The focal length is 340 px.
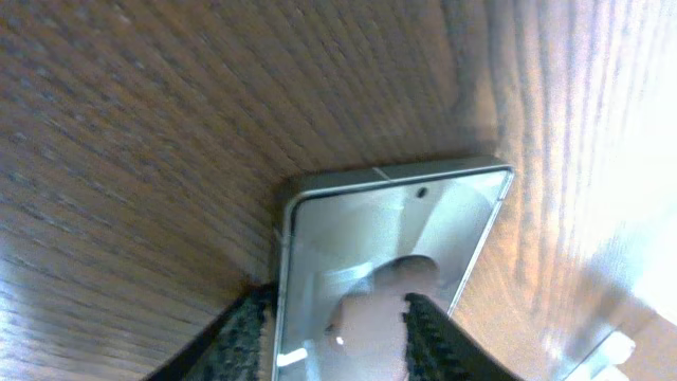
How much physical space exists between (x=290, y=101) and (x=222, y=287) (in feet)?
0.170

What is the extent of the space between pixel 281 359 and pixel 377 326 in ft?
0.129

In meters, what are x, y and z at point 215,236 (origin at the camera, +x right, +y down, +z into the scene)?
(-0.030, 0.011, 0.081)

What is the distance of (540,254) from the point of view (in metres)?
0.205

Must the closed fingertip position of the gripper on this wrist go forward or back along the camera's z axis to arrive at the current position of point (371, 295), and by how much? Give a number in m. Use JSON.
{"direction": "forward", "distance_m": 0.023}

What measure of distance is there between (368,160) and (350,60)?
0.092 feet

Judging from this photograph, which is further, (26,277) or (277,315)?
(277,315)

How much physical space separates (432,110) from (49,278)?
0.097 metres

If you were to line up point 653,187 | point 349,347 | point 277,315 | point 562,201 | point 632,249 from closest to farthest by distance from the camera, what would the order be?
point 277,315
point 349,347
point 562,201
point 653,187
point 632,249

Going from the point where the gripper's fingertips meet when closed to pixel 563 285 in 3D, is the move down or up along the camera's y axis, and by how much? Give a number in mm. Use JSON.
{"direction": "down", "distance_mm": 41}

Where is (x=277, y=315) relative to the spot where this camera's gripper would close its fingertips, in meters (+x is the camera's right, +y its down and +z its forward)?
(-0.017, 0.002, 0.003)

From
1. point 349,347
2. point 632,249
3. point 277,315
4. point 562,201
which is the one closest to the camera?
point 277,315

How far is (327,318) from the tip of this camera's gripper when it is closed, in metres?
0.019

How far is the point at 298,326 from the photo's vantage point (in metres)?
0.106

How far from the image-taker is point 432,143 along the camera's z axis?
104 mm

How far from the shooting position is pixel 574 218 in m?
0.205

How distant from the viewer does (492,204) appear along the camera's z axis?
124mm

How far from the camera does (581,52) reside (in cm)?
12.0

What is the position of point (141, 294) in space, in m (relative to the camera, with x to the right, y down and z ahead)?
(-0.046, 0.024, 0.079)

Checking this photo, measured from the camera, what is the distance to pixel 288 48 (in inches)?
2.67

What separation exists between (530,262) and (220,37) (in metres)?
0.209

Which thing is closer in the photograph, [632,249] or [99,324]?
[99,324]

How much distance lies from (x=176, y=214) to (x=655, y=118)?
0.795 feet

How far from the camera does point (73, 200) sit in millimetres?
62

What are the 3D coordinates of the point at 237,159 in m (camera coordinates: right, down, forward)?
(-0.022, -0.007, 0.074)

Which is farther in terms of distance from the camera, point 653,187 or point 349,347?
point 653,187

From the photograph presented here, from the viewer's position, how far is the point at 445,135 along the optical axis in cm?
10.6
